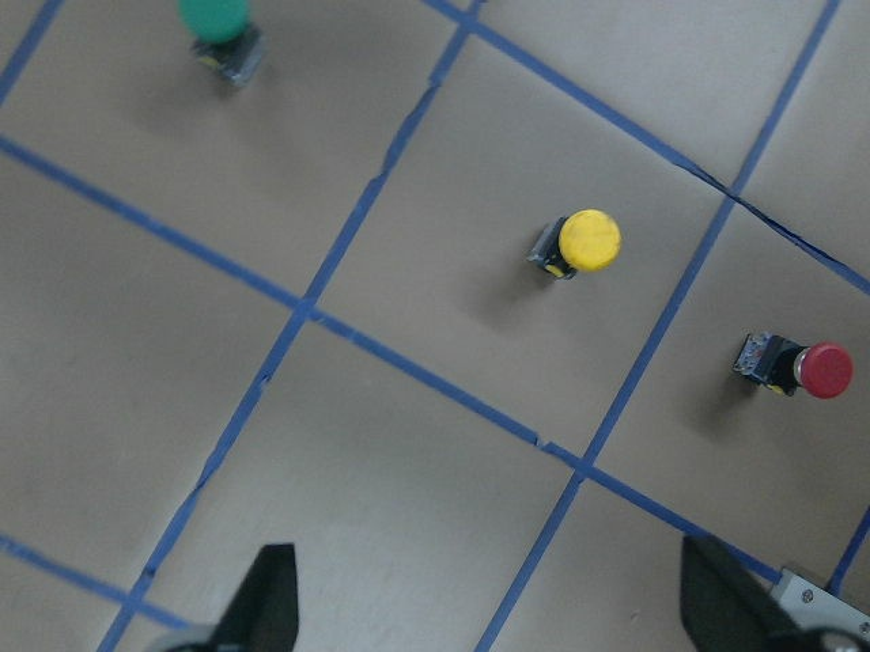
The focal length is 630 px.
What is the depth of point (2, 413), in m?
0.410
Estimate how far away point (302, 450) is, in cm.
44.1
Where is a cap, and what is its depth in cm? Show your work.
Position in the image: (590, 238)
Edge pixels: (559, 240), (620, 240)
Size in pixels = 620 - 559 = 61 px
True size ~ 3.8 cm
Depth = focal length * true size / size in pixels = 630 * 3.8 / 61 = 39.2 cm
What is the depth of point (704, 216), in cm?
47.9
